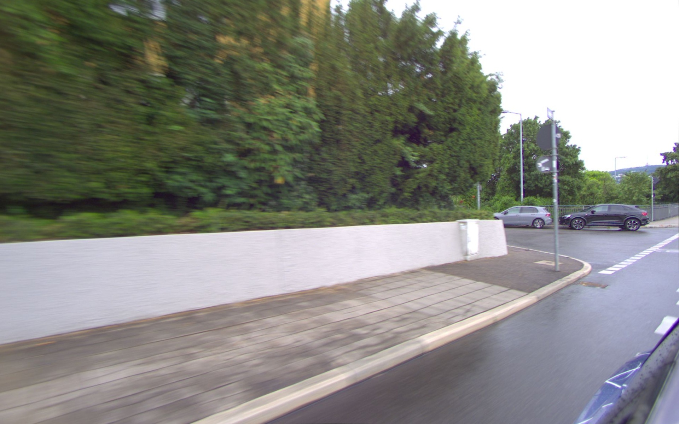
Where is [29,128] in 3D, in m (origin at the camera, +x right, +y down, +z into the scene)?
(-3.37, -0.85, 3.88)

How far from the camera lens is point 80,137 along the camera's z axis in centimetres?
416

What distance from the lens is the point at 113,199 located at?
4595 mm

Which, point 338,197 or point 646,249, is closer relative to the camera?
point 338,197

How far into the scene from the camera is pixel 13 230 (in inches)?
153

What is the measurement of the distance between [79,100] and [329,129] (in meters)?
3.76

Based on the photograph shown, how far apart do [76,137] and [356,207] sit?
5354 millimetres

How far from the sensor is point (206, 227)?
515 cm

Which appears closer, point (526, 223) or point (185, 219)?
point (185, 219)

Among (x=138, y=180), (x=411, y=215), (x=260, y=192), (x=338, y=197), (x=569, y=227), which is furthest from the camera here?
(x=569, y=227)

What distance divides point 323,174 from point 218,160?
2.08 metres

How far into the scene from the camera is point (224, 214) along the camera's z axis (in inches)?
209

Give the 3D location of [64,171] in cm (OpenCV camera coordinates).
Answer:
(-319, -42, 414)

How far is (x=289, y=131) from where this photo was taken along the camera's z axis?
5.77 metres

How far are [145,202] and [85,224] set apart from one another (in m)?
1.09

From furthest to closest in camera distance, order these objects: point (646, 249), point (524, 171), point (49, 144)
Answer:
point (524, 171) → point (646, 249) → point (49, 144)

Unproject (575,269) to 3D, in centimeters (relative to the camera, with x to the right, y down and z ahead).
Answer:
(561, 138, 817)

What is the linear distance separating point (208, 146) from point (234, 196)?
60.1 inches

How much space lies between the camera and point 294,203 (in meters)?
6.46

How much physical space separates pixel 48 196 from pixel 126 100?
4.63 ft

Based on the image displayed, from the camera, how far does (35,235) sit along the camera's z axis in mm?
3961

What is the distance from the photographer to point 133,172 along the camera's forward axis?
463 centimetres

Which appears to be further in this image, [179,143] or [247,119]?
[247,119]
